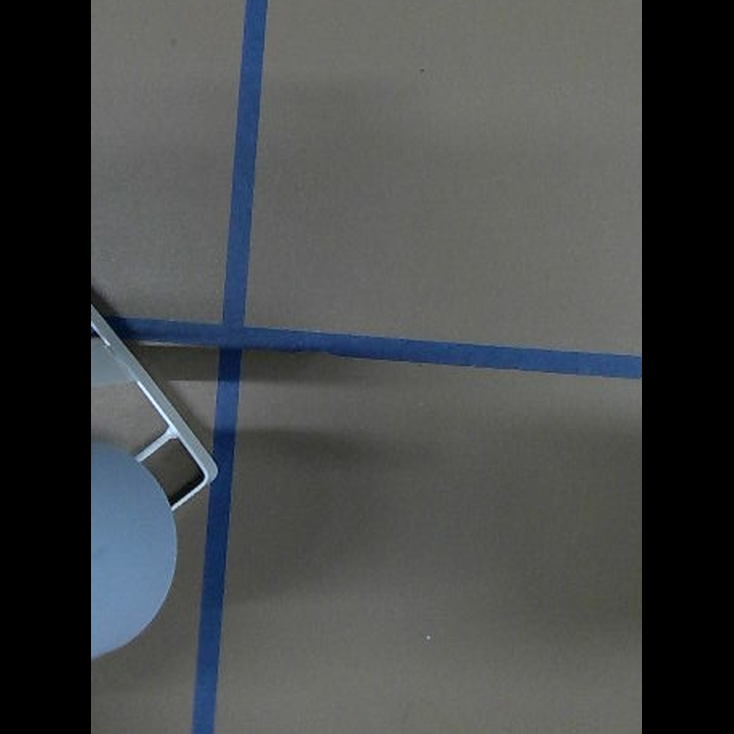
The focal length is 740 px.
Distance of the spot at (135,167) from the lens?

34.0 cm

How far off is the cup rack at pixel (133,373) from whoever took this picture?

33.6 cm

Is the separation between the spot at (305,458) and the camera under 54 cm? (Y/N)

Y

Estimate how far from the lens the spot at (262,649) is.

34.4 cm

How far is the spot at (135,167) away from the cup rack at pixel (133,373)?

9.5 cm

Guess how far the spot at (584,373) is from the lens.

32.7 cm

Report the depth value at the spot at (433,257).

33.0 cm

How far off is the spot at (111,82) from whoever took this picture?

33.9 cm

